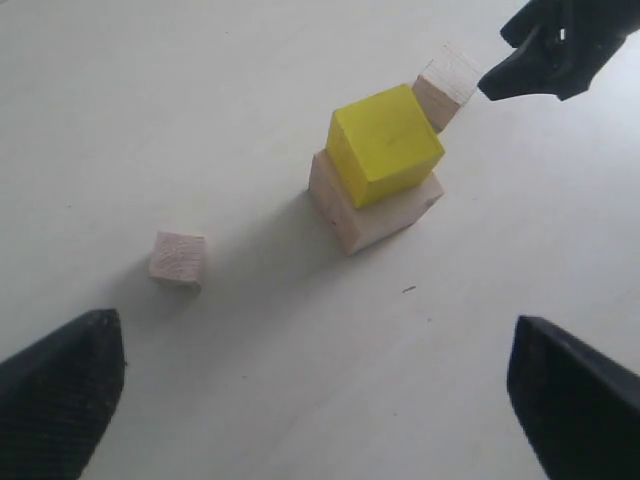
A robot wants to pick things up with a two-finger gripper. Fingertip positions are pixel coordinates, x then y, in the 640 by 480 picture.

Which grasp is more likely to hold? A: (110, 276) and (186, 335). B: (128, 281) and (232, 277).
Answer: B

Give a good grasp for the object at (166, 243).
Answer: [[147, 260], [217, 268]]

